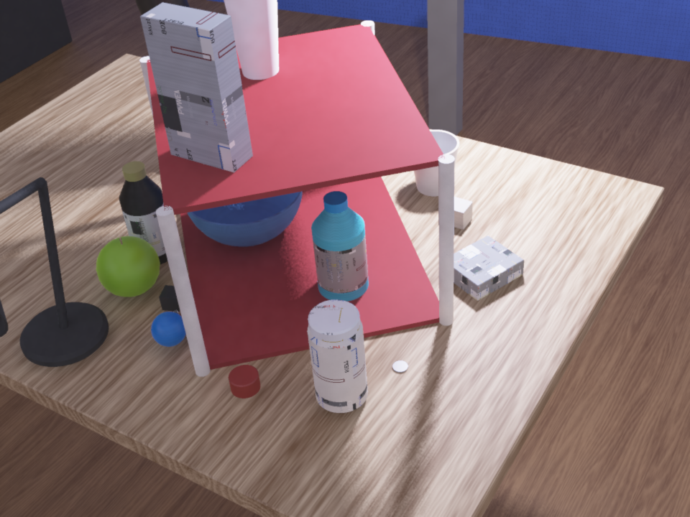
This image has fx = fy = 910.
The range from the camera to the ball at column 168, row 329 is one hundred thirteen centimetres.
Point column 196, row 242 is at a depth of one hundred thirty-two centimetres.
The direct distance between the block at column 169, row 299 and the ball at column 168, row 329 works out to eight centimetres.
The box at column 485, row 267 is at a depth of one hundred twenty centimetres.
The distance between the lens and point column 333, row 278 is one hundred seventeen centimetres.
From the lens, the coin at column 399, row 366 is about one hundred eleven centimetres away.
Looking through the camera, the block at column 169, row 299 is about one hundred twenty centimetres away.
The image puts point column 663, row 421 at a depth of two hundred two centimetres.
